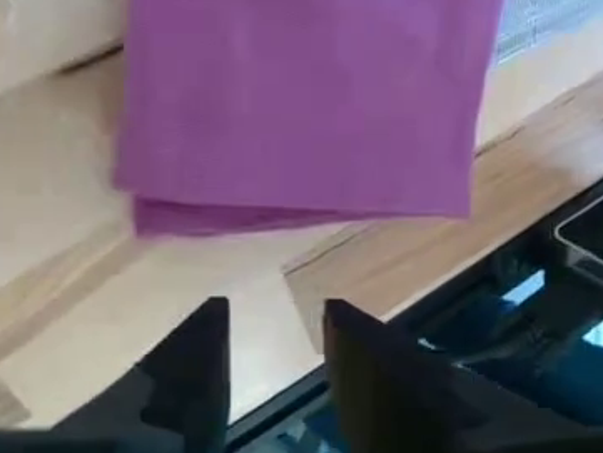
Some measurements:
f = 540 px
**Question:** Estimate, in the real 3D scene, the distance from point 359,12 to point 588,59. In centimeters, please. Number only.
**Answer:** 11.1

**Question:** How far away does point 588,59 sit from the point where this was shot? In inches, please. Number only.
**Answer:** 8.7

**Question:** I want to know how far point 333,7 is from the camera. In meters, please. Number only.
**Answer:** 0.154

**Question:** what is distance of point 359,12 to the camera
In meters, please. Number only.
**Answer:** 0.160

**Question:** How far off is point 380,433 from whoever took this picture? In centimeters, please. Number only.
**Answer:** 8.0

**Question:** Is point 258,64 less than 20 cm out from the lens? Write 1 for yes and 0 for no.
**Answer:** 1

